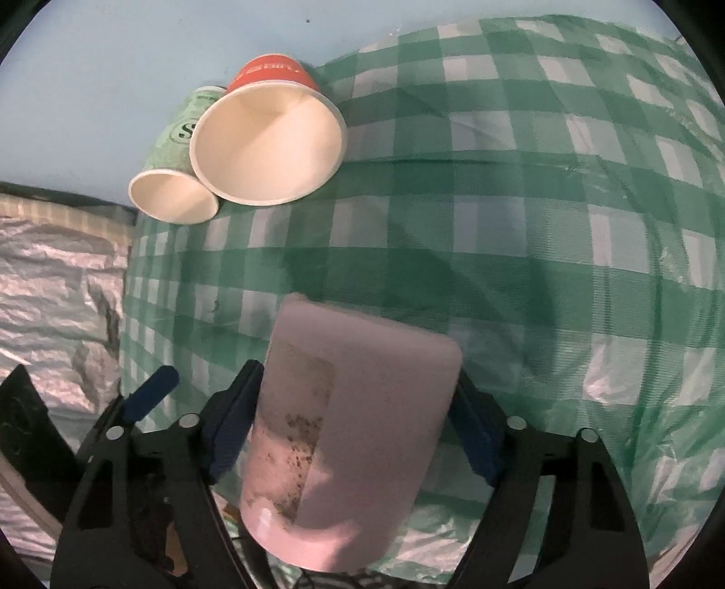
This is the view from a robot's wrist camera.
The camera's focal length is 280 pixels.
Is it the pink mug at 349,425 or the green checked tablecloth at 521,236 that's farther from the camera? green checked tablecloth
How far does point 446,457 lie from the point of view of this shot? Measure in m. 0.114
How far off is point 409,440 from whoever took this picture? Measure in m. 0.079
Camera distance of point 426,67? Measure in m. 0.142
Report the depth value at point 348,302. Measure in m. 0.150
